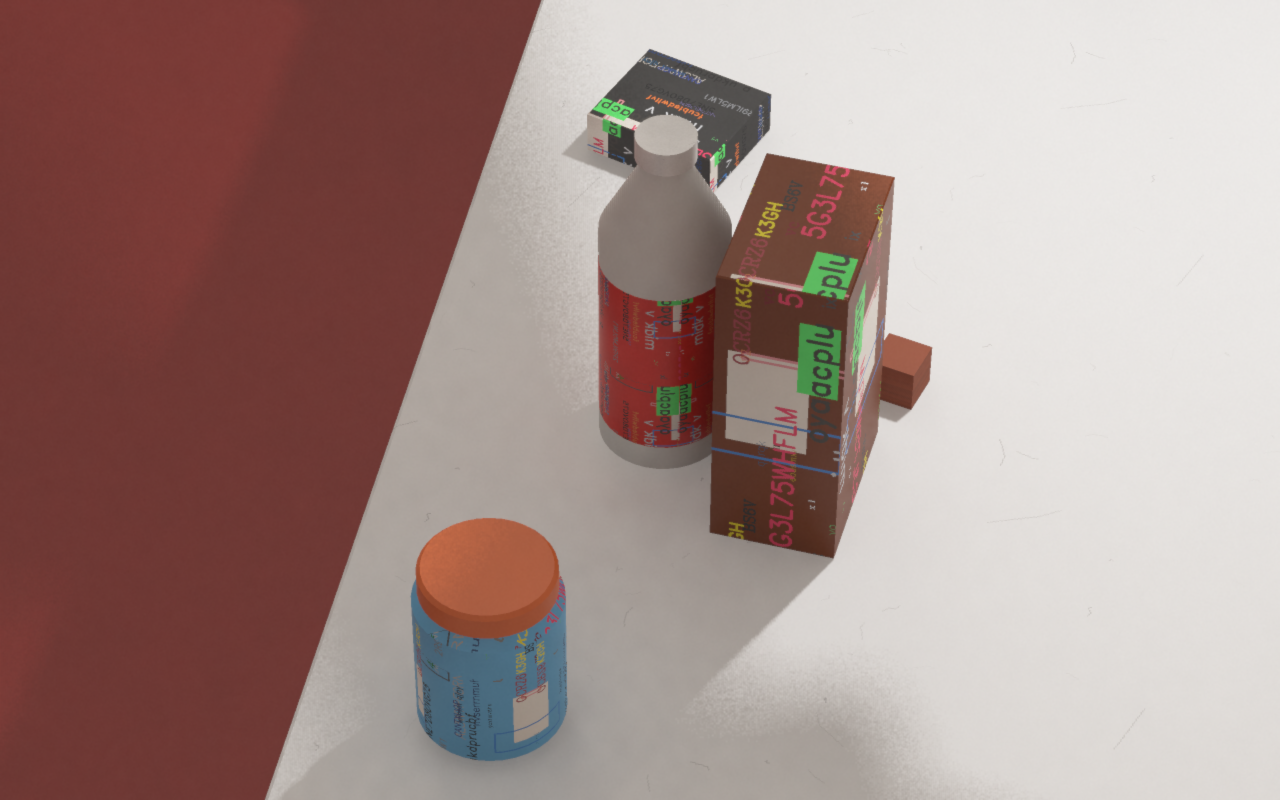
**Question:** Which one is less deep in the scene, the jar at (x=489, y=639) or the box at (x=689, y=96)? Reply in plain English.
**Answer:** The jar is the nearer one.

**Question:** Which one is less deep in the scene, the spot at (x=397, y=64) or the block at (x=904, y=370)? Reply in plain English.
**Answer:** The block at (x=904, y=370) is the nearer one.

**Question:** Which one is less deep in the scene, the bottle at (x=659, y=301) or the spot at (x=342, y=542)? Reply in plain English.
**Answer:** The bottle at (x=659, y=301) is the nearer one.

